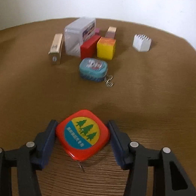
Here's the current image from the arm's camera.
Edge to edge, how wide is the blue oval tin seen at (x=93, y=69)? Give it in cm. 4.2 centimeters.
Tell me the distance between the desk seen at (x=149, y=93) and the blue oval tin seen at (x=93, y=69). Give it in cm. 9.4 centimeters.
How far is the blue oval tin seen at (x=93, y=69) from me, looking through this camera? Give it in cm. 16.6 centimeters.
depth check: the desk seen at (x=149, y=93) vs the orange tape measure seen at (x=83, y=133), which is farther The desk.
